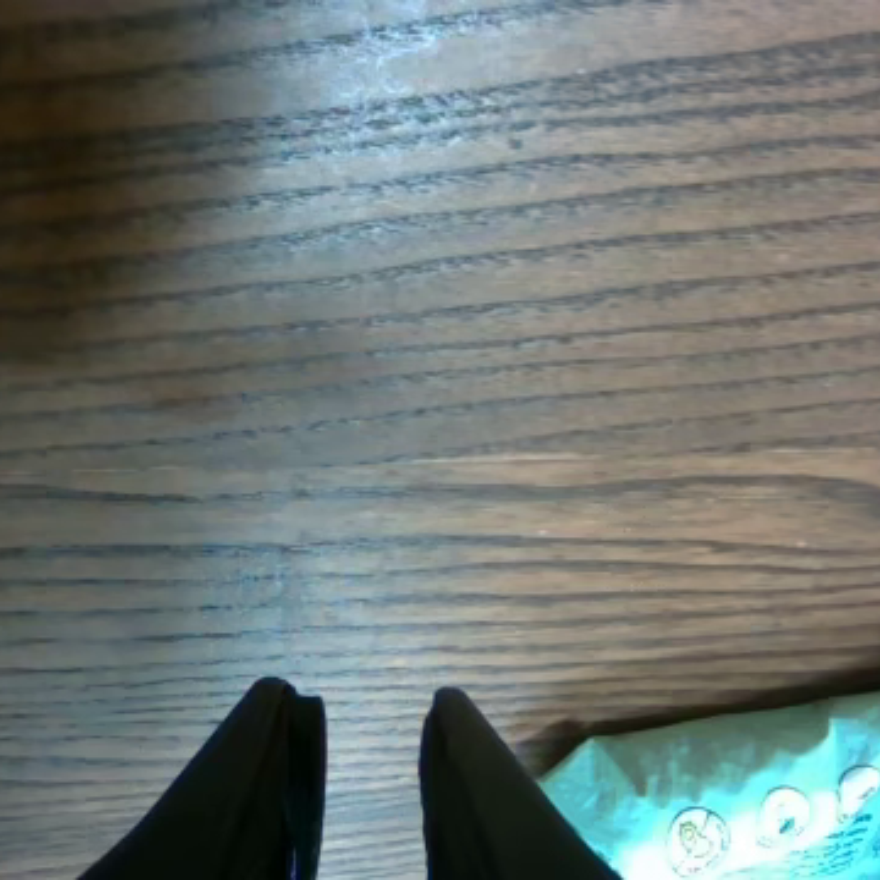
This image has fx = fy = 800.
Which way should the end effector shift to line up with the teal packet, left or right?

right

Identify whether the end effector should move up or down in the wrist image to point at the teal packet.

down

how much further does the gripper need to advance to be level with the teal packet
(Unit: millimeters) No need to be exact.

roughly 49 millimetres

